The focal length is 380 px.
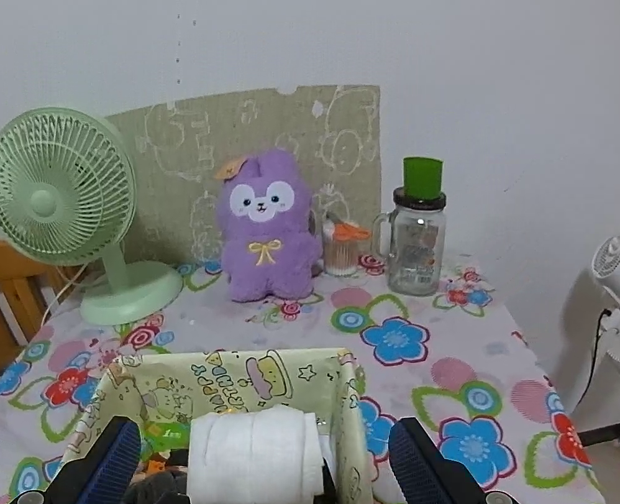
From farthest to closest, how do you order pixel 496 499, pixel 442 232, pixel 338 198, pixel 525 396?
pixel 338 198
pixel 442 232
pixel 525 396
pixel 496 499

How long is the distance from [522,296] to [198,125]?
0.676 meters

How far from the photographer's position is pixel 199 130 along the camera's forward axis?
1.874ft

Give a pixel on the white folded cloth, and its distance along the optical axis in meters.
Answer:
[253,468], 0.203 meters

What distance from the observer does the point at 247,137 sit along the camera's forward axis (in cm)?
57.9

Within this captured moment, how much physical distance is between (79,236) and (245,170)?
0.842ft

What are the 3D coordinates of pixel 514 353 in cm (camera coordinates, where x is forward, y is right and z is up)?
(40.5, 25.1, -11.0)

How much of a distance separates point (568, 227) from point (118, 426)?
78.9cm

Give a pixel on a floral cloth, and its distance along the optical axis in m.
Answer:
(471, 393), 0.355 m

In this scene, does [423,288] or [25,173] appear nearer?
[25,173]

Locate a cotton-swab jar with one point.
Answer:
(341, 253)

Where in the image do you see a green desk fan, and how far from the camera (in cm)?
(61, 207), 37.4 cm

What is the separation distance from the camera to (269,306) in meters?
0.519

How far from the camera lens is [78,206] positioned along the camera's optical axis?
0.382 metres

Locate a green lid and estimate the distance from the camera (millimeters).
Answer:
(422, 178), 466 millimeters

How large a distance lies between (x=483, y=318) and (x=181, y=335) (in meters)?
0.401

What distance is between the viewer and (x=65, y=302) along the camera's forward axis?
22.20 inches

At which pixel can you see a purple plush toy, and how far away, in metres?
[266, 232], 0.515 metres

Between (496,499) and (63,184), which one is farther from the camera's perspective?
(63,184)

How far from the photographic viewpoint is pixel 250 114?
1.853 feet

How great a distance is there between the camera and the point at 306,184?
567 millimetres

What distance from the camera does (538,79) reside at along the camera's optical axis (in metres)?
0.524

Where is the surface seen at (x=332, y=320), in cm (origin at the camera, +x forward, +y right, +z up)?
(48.5, 2.9, -8.7)
